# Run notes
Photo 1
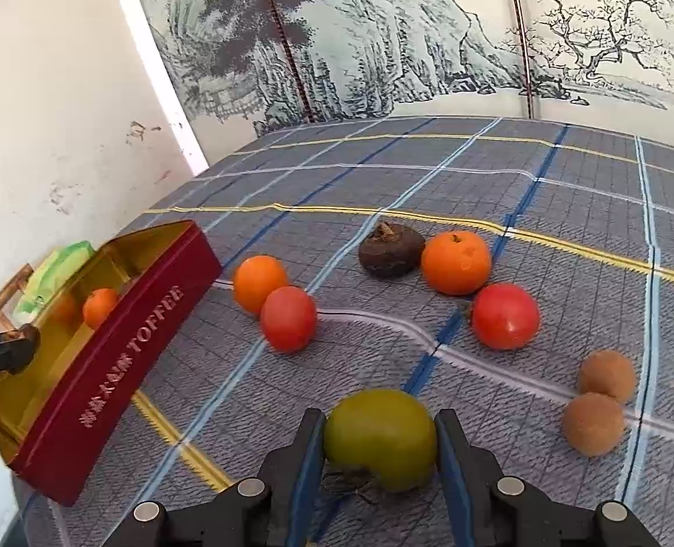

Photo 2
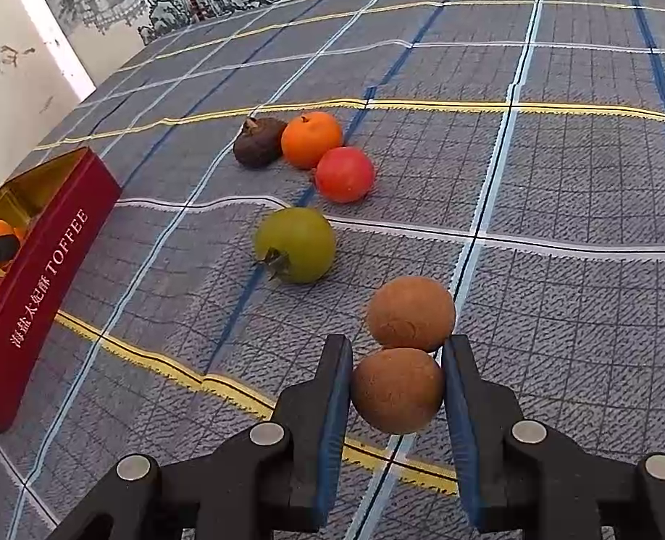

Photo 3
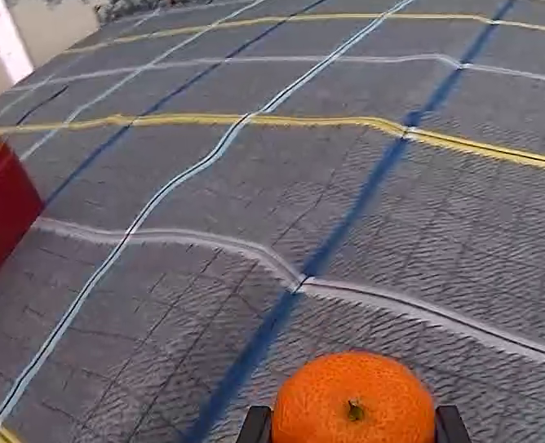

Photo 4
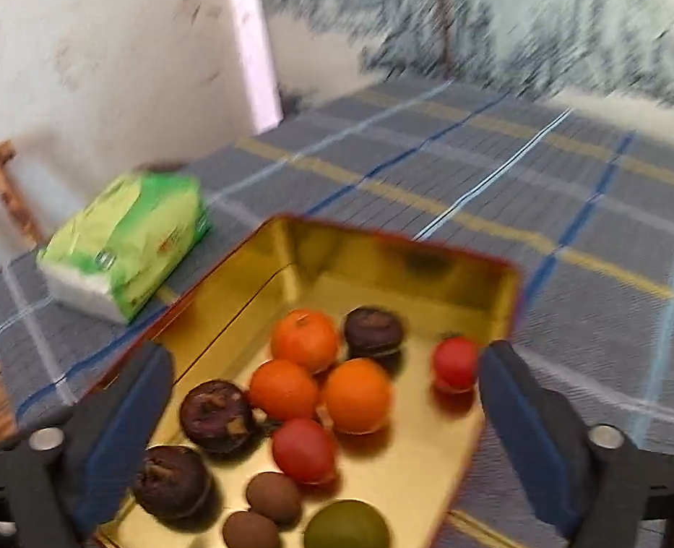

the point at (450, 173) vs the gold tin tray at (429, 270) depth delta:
153 millimetres.
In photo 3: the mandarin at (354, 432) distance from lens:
95 millimetres.
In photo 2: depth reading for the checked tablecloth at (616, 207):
178 millimetres.
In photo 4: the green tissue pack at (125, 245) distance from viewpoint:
308 millimetres.
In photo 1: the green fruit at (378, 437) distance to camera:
102 millimetres.
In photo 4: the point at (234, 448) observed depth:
224 millimetres.
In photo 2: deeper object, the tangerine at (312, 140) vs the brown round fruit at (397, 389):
The tangerine.
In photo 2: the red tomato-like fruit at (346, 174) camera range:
229 millimetres.
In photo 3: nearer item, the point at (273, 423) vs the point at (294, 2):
The point at (273, 423).
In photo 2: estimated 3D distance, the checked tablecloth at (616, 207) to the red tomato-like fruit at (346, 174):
138 millimetres.
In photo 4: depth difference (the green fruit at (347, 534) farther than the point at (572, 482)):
95 millimetres.
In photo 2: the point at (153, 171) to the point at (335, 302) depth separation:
154 millimetres.
